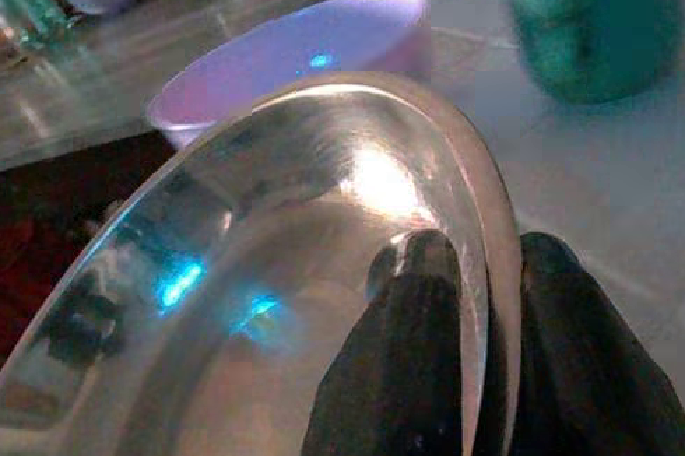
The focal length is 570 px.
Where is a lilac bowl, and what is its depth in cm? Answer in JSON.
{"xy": [277, 46], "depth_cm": 32.9}
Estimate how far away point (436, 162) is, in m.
0.120
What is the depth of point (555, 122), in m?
0.263
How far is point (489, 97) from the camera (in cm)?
30.5
